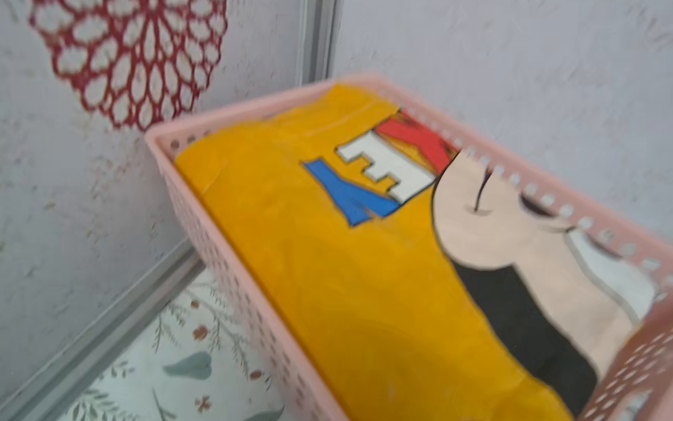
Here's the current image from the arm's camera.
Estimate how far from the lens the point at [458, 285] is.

Maybe 217mm.

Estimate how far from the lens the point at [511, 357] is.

Maybe 187mm.

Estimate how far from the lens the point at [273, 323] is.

Maybe 168mm.

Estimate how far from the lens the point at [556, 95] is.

Maybe 400mm.

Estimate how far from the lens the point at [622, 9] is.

Maybe 347mm.

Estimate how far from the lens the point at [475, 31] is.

Maybe 406mm.

